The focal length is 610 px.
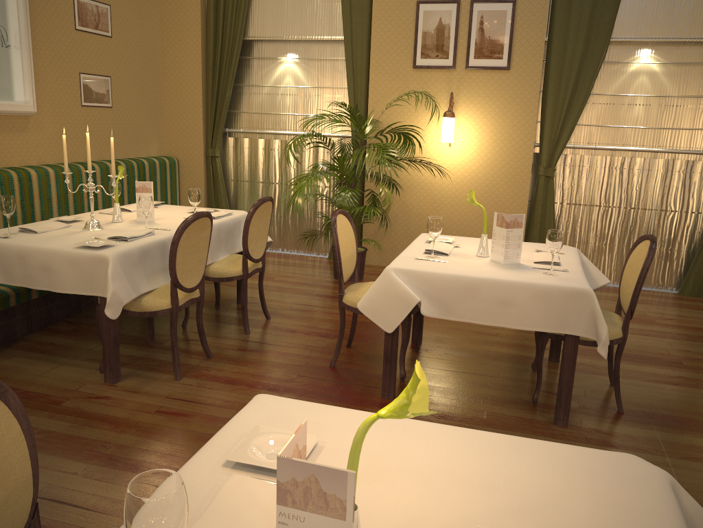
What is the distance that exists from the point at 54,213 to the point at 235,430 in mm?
4342

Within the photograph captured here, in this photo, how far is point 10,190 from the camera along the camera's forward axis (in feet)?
15.2

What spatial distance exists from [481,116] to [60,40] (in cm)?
384

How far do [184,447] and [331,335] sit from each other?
168 centimetres

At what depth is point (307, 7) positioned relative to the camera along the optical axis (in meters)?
6.25

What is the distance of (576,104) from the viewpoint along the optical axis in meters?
5.66

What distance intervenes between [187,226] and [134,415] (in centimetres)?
102

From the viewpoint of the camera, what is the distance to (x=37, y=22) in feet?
16.3

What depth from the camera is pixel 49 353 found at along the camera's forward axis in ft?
12.5

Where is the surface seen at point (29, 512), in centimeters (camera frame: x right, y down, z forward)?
(-74, 57, 140)

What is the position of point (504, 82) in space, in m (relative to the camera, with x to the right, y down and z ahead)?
(1.45, -1.72, 5.76)

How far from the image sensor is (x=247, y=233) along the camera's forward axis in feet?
13.5

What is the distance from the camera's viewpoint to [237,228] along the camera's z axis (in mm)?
4592

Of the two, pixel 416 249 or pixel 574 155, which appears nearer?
pixel 416 249

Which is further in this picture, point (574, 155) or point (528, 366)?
point (574, 155)

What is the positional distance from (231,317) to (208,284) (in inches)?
38.8

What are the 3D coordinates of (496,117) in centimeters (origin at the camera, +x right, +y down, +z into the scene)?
(139, -141, 585)

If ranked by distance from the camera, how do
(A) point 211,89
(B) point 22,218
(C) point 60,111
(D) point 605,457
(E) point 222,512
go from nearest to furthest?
(E) point 222,512 < (D) point 605,457 < (B) point 22,218 < (C) point 60,111 < (A) point 211,89

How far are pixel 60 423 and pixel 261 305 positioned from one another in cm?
183

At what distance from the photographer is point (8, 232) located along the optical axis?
359 centimetres

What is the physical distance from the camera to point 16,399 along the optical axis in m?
1.39

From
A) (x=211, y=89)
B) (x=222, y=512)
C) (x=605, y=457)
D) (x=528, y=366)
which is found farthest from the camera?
(x=211, y=89)

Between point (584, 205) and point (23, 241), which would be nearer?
point (23, 241)
